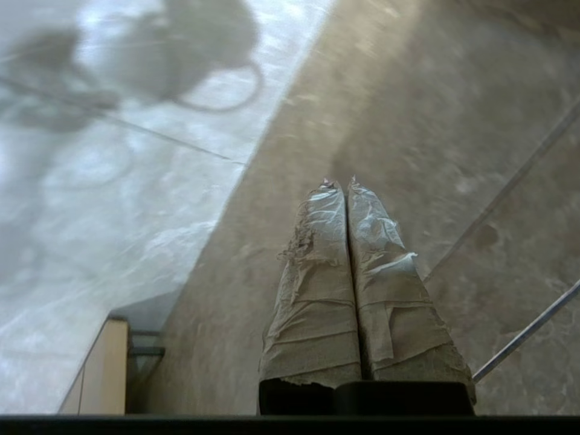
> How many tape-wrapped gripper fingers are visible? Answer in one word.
Two
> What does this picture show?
A gripper with two worn, tape-wrapped fingers points over a shiny, brown marble-patterned floor with bright reflections on the left.
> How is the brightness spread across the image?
Bright glare at left, dimmer at right
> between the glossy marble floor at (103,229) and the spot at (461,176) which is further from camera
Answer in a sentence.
It's the glossy marble floor at (103,229).
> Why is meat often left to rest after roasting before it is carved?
Resting helps the meat hold on to its juices when it is cut.
